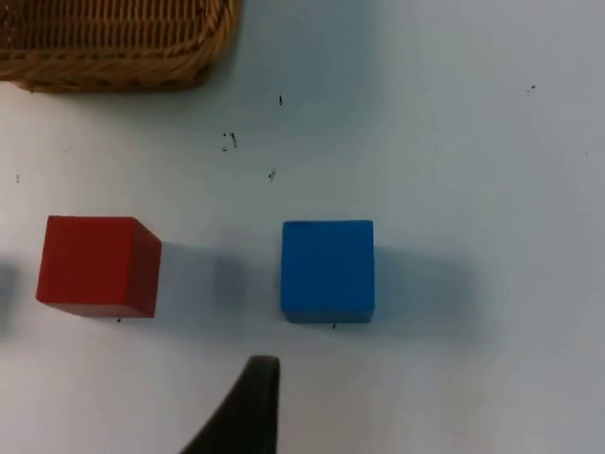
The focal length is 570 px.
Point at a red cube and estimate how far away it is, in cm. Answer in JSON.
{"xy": [99, 269], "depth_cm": 31.8}
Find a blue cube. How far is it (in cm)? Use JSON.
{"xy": [326, 255], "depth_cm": 31.2}
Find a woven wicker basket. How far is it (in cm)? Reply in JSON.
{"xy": [171, 59], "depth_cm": 33.6}
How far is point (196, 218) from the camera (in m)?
0.38
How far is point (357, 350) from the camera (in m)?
0.35
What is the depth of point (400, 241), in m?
0.36
